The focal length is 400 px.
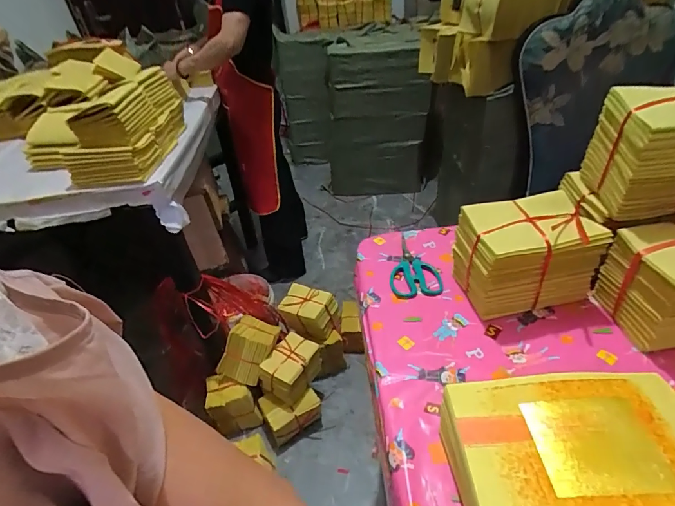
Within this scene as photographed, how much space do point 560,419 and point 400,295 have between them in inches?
11.68

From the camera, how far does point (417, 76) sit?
165.0cm

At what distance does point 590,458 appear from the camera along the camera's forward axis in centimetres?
35.9

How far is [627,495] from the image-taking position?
13.12 inches

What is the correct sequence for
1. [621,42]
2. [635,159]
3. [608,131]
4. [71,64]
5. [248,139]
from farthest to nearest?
[248,139]
[71,64]
[621,42]
[608,131]
[635,159]

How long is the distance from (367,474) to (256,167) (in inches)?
47.91

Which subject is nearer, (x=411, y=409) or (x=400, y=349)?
(x=411, y=409)

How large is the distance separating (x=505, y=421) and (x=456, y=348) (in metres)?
0.16

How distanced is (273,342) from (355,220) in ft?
3.52

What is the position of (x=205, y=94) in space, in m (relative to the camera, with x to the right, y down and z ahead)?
(-0.487, -0.585, 1.484)

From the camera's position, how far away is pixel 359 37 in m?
2.54

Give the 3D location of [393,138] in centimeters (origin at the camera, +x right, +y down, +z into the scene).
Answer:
(30.1, -61.5, 214.5)

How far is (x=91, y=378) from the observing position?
0.18 metres

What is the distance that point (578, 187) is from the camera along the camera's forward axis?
63.2 cm

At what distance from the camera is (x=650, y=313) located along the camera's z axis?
492 mm

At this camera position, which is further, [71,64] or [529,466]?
[71,64]

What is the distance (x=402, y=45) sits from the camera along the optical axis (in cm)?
195.7

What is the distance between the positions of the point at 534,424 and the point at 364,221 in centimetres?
179.2

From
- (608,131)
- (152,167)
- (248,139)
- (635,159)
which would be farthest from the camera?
(248,139)

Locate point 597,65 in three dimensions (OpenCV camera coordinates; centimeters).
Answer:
(70.9, -51.2, 109.4)

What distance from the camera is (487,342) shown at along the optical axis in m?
0.56

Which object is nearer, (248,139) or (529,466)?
(529,466)

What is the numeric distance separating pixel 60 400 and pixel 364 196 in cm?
223.7
